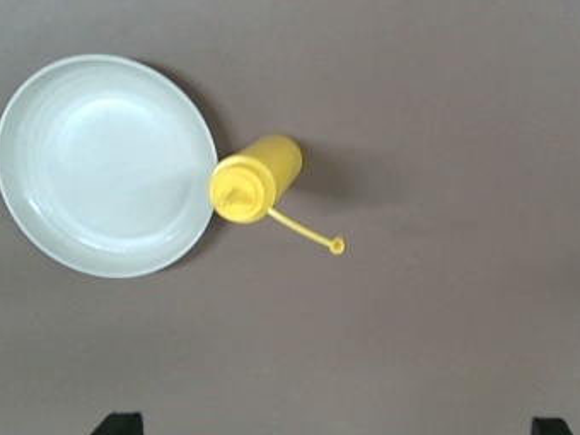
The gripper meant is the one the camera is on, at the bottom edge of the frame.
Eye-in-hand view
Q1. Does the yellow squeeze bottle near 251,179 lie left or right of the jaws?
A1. left

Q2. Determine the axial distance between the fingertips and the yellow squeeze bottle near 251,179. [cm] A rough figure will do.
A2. 29

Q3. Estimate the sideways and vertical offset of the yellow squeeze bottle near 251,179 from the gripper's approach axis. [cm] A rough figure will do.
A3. 8 to the left / 4 up

